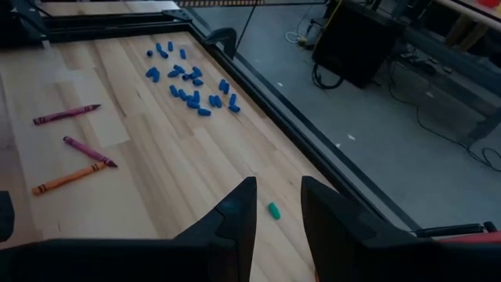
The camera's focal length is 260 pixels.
Projected onto the approach axis, the distance from the fingertips to the orange crayon at (58, 182) comes to 188 mm.
In the pointing direction, the distance still to close between the jaws and the magenta crayon at (70, 141) is 247 mm.
The magenta crayon at (70, 141) is positioned to the gripper's left.
To line the gripper up with the orange crayon at (58, 182), it needs to move 263 mm to the left.
